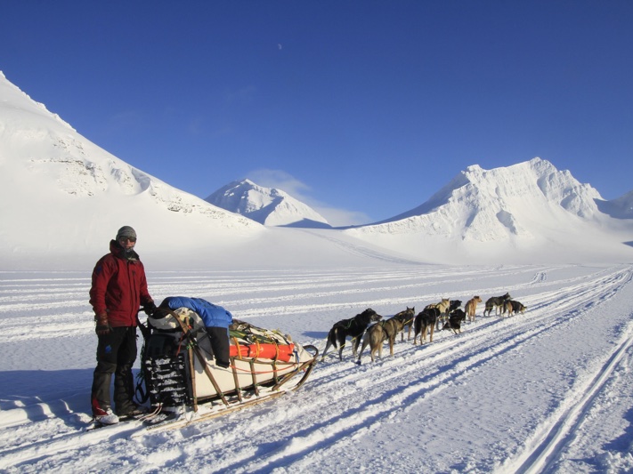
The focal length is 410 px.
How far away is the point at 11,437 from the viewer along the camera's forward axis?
358cm

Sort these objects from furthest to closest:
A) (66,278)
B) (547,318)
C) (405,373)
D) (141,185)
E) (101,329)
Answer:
(141,185)
(66,278)
(547,318)
(405,373)
(101,329)

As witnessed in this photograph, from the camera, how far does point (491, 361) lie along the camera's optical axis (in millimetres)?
6809

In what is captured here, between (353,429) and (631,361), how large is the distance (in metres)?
5.61

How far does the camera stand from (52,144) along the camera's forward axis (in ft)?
155

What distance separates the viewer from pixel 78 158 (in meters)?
47.8

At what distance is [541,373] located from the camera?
6.16 meters

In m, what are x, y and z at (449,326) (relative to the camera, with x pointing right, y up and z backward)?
(3.00, -2.04, -9.16)

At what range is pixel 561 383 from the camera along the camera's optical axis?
5633 mm

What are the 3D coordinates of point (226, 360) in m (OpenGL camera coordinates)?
(-0.92, -1.28, -4.19)

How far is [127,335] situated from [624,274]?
41.0 m

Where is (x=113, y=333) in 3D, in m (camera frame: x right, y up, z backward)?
(-2.01, -0.95, -4.04)

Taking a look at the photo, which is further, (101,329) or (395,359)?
(395,359)

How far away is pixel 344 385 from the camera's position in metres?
5.39

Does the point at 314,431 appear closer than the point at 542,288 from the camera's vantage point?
Yes

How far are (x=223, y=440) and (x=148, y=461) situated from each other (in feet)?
2.17

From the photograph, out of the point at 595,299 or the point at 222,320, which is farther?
the point at 595,299

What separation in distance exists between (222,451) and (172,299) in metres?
1.57

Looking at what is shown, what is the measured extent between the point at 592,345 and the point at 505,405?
442 centimetres

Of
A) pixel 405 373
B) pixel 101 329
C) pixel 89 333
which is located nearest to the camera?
pixel 101 329

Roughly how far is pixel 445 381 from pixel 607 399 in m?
1.93

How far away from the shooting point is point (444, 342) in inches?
321

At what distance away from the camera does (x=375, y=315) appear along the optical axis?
7.19 meters
